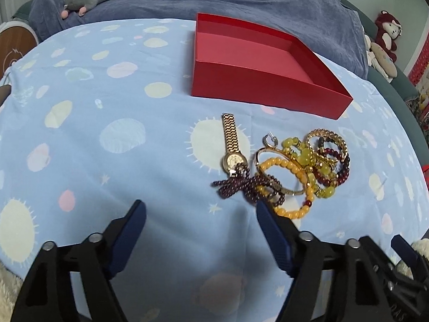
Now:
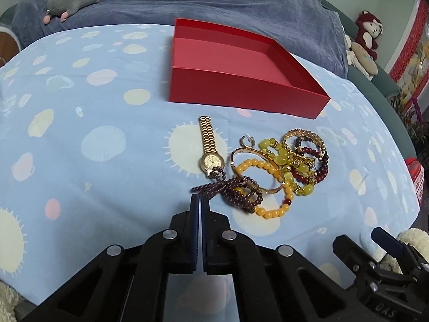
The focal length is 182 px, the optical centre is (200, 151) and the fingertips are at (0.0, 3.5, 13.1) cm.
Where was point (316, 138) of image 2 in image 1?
[338, 139]
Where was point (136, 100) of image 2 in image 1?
[158, 93]
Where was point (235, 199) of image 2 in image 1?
[257, 197]
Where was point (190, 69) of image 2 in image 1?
[213, 63]
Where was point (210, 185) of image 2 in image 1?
[232, 180]
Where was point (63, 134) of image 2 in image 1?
[81, 125]
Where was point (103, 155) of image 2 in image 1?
[122, 148]
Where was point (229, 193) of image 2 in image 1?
[251, 191]
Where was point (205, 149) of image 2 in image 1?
[228, 148]
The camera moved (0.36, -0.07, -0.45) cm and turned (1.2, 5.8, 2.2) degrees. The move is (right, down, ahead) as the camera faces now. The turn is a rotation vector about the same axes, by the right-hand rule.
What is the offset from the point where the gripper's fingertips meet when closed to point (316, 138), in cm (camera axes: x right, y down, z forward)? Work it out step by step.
In image 1: (338, 139)
Lens distortion: too large to triangulate
Depth ≈ 20.6 cm
Right of the camera ≈ 15.5 cm
Down from the camera ≈ -1.8 cm
Offset = (right, down, depth) - fingertips = (15.5, -1.8, 20.6) - (0.0, 3.5, 13.1) = (15.5, -5.3, 7.5) cm
Between the fingers? no
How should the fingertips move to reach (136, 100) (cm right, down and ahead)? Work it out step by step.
In image 1: (158, 93)
Lens distortion: small
Without the rotation = (158, 93) rotated by (-1.2, -5.8, -2.2) degrees = (136, 98)
Disparity in y = 98 - 100 = -2 px, too small to triangulate
Depth ≈ 20.6 cm
Right of the camera ≈ -7.7 cm
Down from the camera ≈ -6.2 cm
Offset = (right, down, depth) - fingertips = (-7.7, -6.2, 20.6) - (0.0, 3.5, 13.1) = (-7.7, -9.7, 7.5) cm
Between the fingers? no
